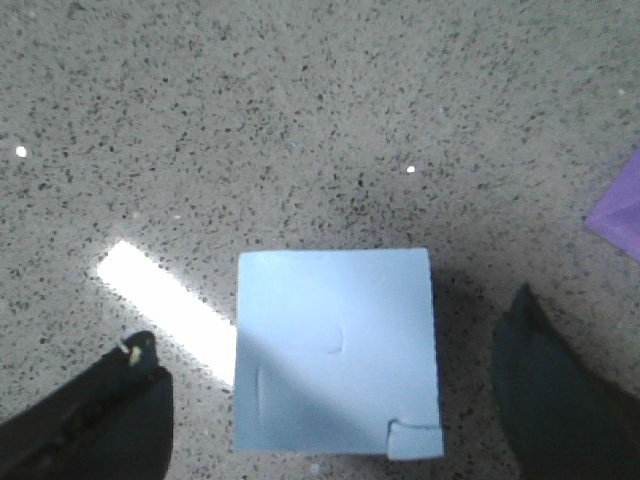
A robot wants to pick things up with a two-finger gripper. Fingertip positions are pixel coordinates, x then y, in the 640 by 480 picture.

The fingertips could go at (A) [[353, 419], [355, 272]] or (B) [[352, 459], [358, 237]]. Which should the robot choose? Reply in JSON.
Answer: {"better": "B", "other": "too_narrow"}

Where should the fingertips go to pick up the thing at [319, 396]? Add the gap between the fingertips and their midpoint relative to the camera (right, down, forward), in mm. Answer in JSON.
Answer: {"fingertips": [[220, 345], [452, 344]], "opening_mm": 85, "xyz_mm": [7, 43, 181]}

